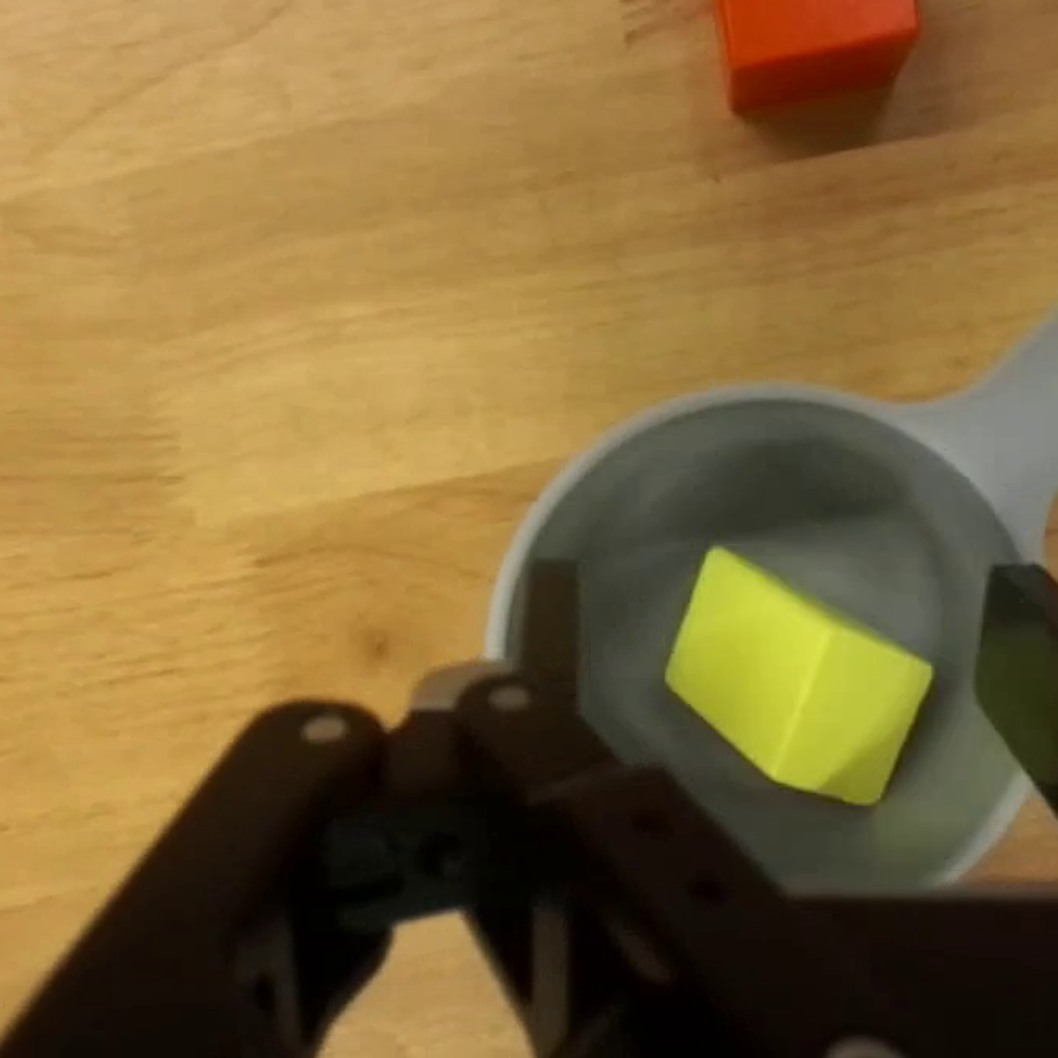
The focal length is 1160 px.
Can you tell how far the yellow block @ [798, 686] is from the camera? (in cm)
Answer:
18.0
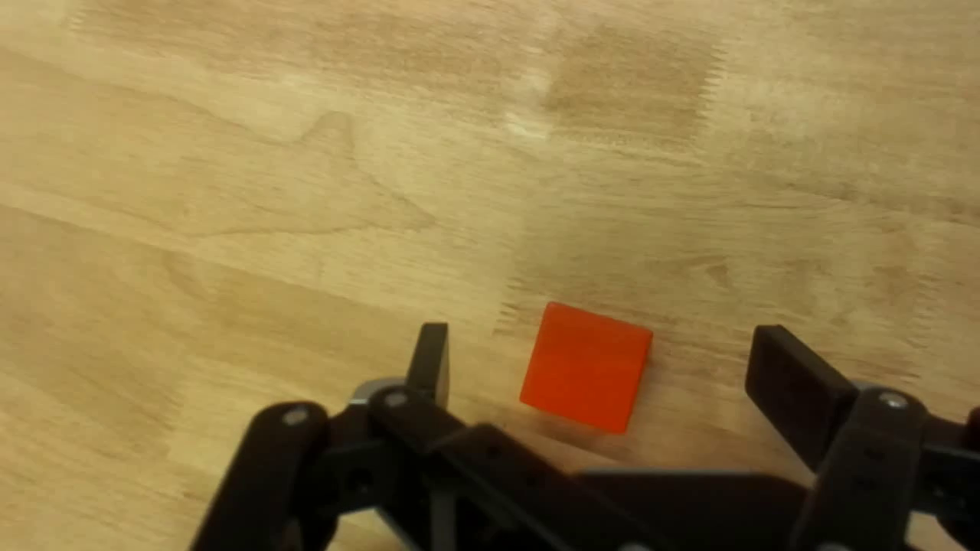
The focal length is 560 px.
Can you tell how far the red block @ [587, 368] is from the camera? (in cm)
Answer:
16.6
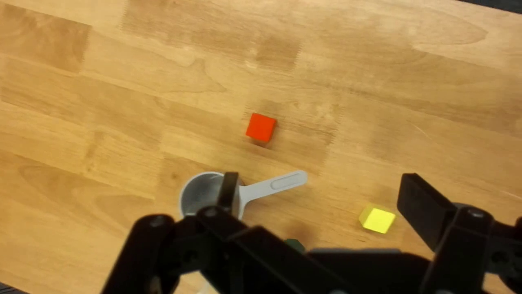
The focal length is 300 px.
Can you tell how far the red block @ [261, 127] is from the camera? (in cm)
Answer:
40.1
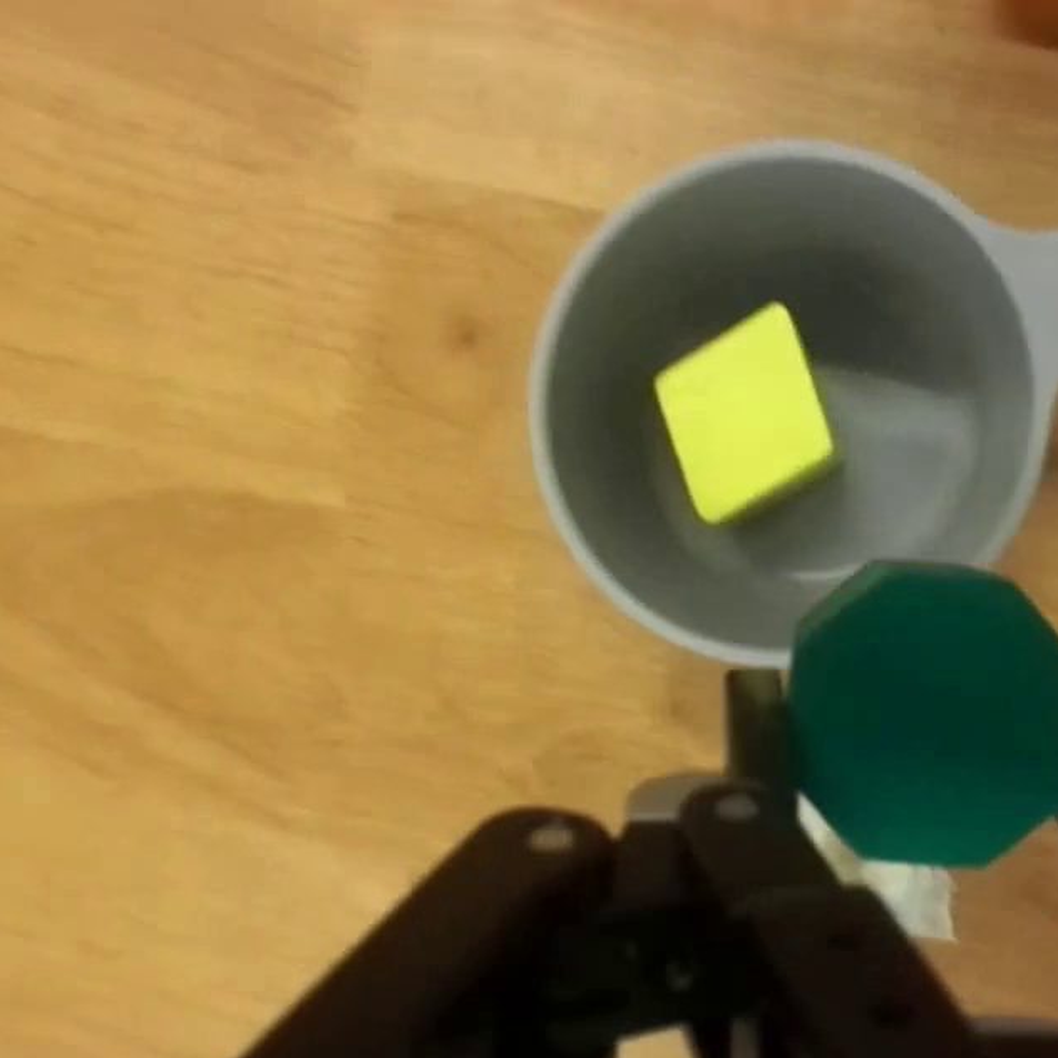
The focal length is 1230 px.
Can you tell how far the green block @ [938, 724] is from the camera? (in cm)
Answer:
15.5
